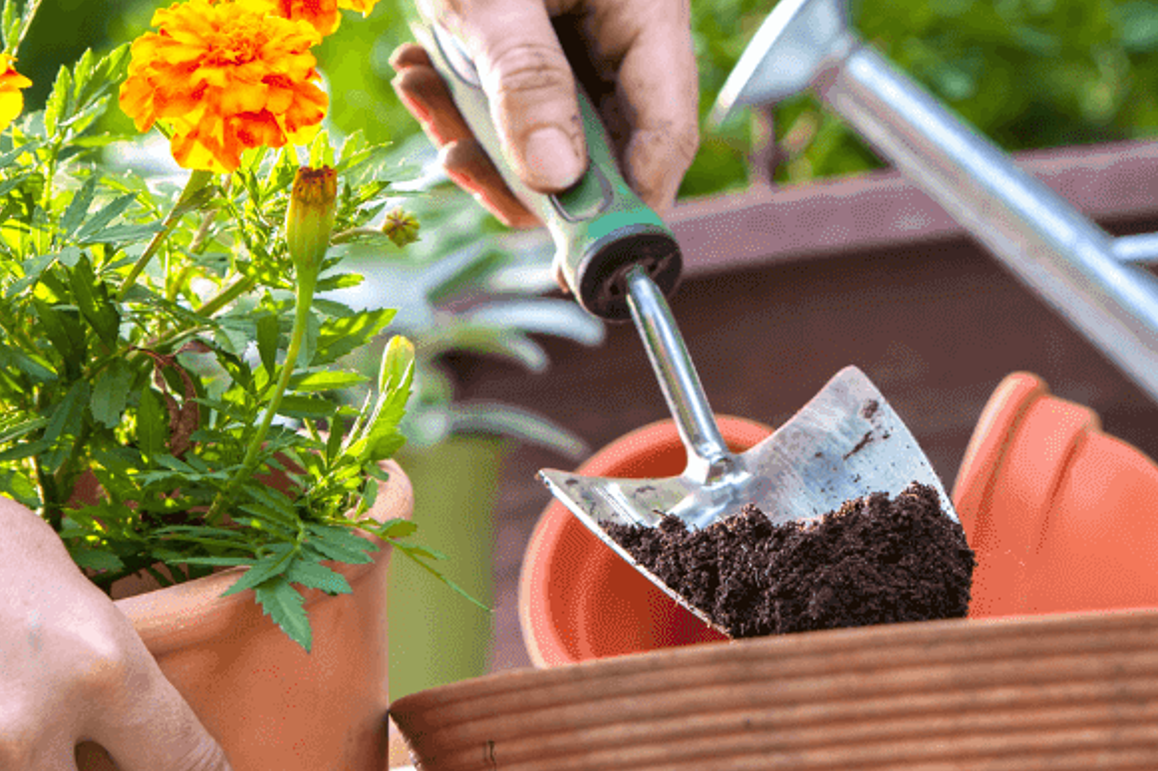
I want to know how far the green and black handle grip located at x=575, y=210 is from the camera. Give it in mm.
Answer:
about 1114 millimeters
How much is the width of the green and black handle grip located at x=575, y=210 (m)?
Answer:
about 0.030 meters
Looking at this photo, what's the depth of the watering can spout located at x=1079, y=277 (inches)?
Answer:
about 50.7 inches
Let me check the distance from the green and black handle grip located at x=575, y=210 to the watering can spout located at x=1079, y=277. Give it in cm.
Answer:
about 24.0 centimeters
